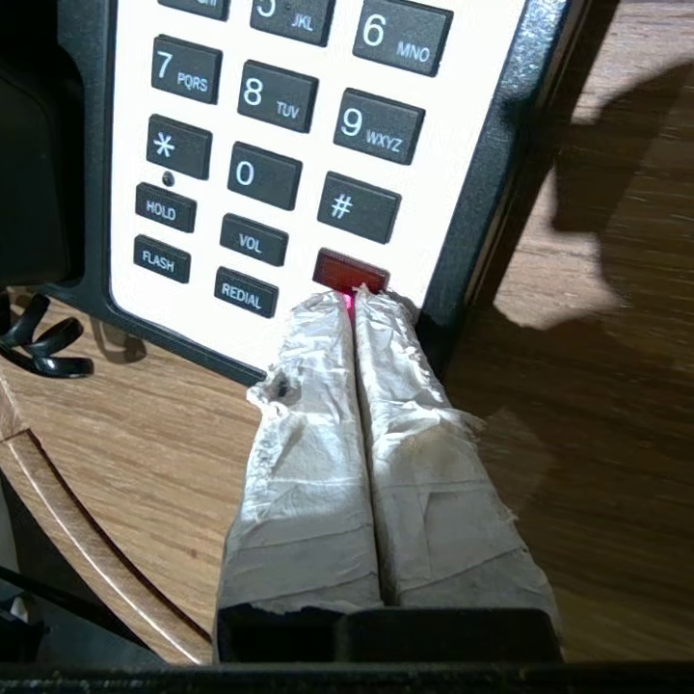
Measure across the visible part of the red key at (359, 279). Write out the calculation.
Actual span ≈ 1.5 cm
Edge pixels: (316, 263), (385, 289)
Span in the image = √((385 - 316)² + (289 - 263)²) = 74 px
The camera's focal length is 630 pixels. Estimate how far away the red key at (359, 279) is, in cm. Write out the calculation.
Depth = focal length · actual span / span in the image = 630 · 1.5 / 74 = 12.8 cm
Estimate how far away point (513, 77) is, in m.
0.095
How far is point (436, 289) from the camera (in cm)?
11.6
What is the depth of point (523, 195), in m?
0.136
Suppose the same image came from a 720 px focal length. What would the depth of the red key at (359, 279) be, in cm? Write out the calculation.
Depth = focal length · actual span / span in the image = 720 · 1.5 / 74 = 14.6 cm
